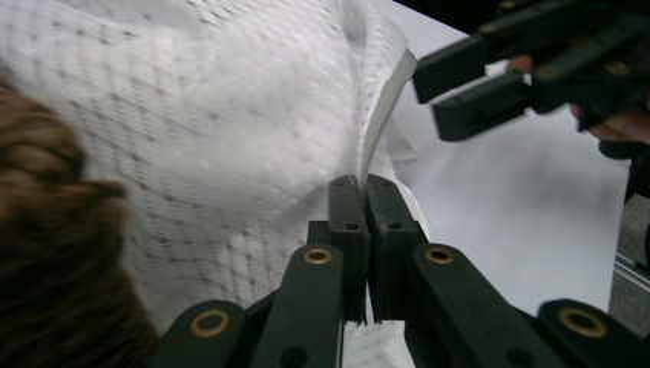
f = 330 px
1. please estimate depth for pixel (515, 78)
The distance between the lens and pixel (515, 78) is 0.147 m.
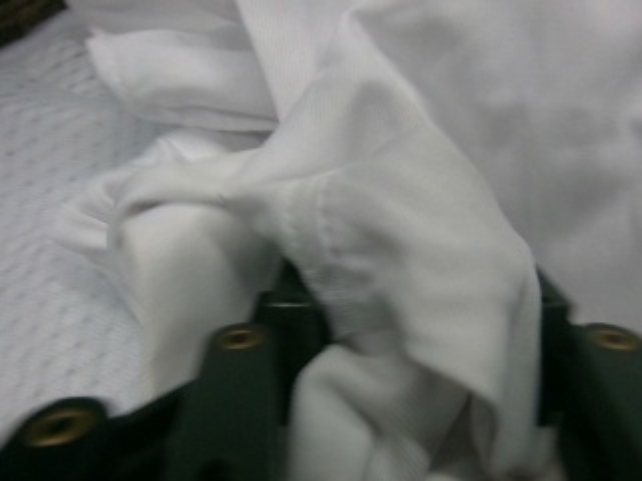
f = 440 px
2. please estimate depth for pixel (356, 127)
The distance between the lens and pixel (356, 127) is 0.116 m.
